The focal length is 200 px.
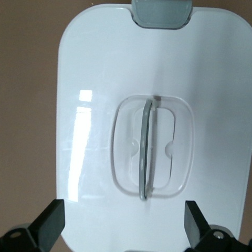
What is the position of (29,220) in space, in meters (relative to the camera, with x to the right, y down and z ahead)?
(-0.169, 0.166, 0.364)

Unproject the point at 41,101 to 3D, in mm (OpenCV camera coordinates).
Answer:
(-133, -39, 329)

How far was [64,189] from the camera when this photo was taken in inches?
11.19

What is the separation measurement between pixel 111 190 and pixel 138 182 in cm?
3.5

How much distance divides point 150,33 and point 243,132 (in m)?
0.157

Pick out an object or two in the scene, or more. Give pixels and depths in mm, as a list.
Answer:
- box (215, 84): 225 mm

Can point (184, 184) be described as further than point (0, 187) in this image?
No

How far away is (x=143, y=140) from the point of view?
23.5 centimetres

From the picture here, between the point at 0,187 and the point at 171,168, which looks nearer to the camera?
the point at 171,168

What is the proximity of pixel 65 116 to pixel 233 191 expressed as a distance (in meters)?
0.235

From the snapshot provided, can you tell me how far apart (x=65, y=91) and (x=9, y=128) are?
175mm

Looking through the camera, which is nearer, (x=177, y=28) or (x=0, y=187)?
(x=177, y=28)

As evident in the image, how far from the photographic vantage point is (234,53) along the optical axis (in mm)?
221

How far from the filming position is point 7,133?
37.7 centimetres

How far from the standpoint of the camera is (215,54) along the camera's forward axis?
0.222 metres

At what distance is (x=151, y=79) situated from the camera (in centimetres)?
23.1

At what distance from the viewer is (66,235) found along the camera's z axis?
27.9cm

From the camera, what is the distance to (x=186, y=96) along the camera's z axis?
0.229 metres
